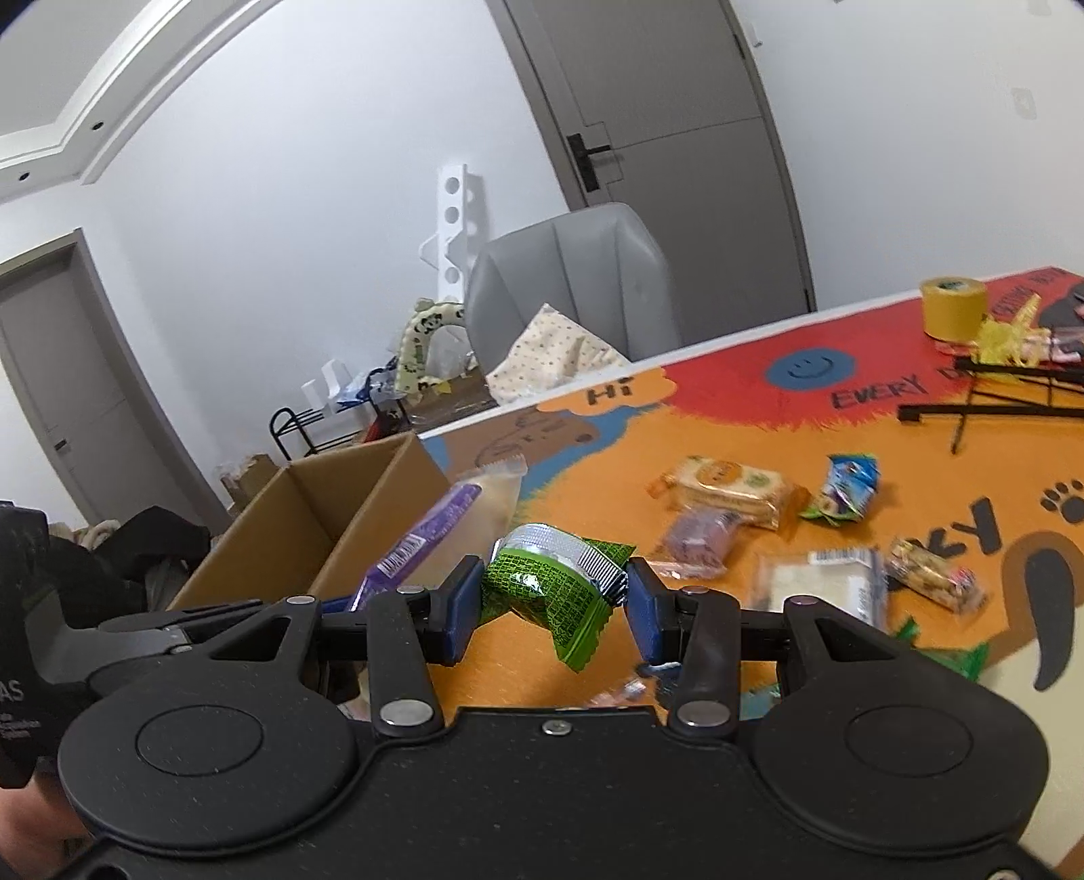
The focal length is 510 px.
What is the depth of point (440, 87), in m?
1.533
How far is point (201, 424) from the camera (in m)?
2.348
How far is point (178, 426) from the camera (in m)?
2.235
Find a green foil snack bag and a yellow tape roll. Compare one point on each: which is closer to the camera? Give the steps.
Green foil snack bag: at (562, 581), depth ~ 12.8 cm
Yellow tape roll: at (954, 304), depth ~ 36.8 cm
Compare the depths: 12.8 < 36.8
Closer: green foil snack bag
